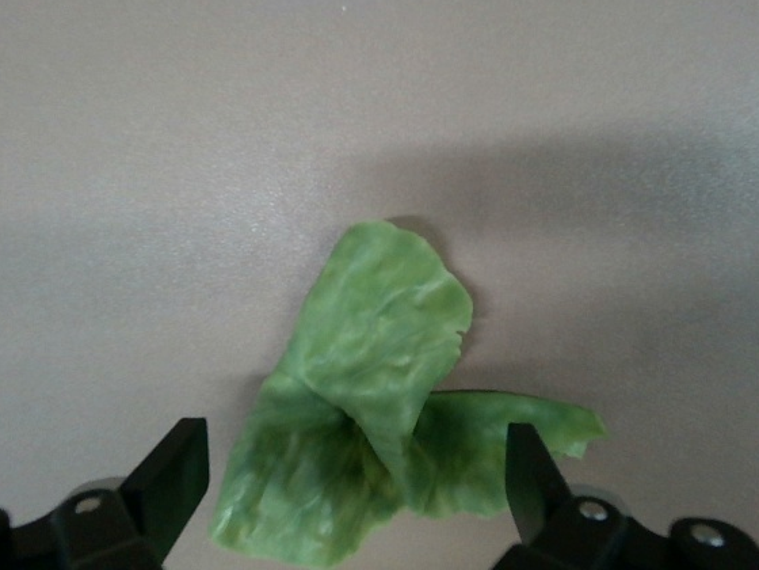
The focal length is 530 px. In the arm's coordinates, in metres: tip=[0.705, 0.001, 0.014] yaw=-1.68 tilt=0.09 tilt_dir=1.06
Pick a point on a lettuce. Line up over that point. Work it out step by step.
Lettuce: pixel (373, 379)
Spot straight below the gripper: (360, 441)
Offset right in the image: about 0.006 m
Offset up in the image: about 0.022 m
Image right, in the arm's axes = (cos(yaw), sin(yaw)) = (cos(-1.68), sin(-1.68)) = (-0.109, -0.994)
Image up, in the arm's axes = (-sin(yaw), cos(yaw)) = (0.994, -0.109)
Move = offset right * image right + offset up * image up = 0.006 * (-0.109, -0.994) + 0.022 * (0.994, -0.109) = (0.021, -0.008) m
Goal = tip + move = (0.705, 0.001) + (0.021, -0.008) = (0.726, -0.007) m
Length of the move = sqrt(0.021^2 + (-0.008)^2) = 0.022 m
Already lined up (within 0.02 m)? 0.022 >= 0.02, so no
